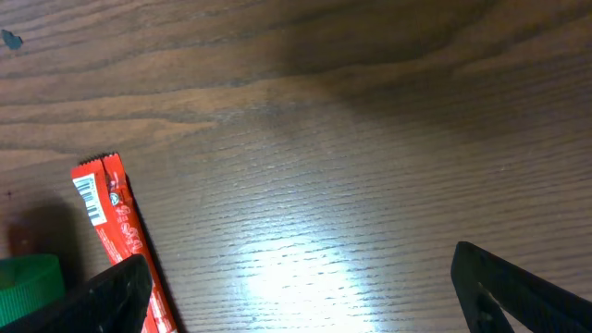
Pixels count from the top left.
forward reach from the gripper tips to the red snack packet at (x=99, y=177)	100 mm.
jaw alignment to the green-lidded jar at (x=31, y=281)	Left: 155 mm, down: 65 mm.
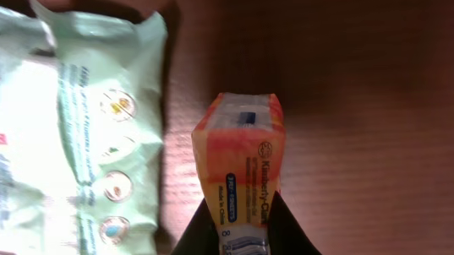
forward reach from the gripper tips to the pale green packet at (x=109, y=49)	26 mm.
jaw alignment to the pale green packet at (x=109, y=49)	Left: 45 mm, up: 53 mm.
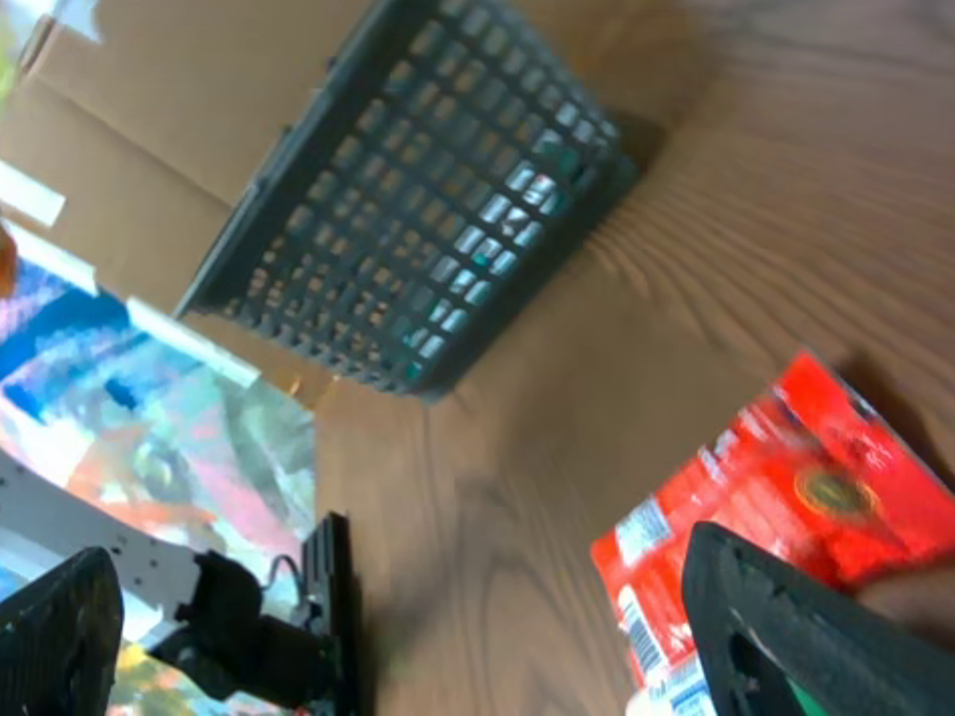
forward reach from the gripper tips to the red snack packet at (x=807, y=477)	165 mm.
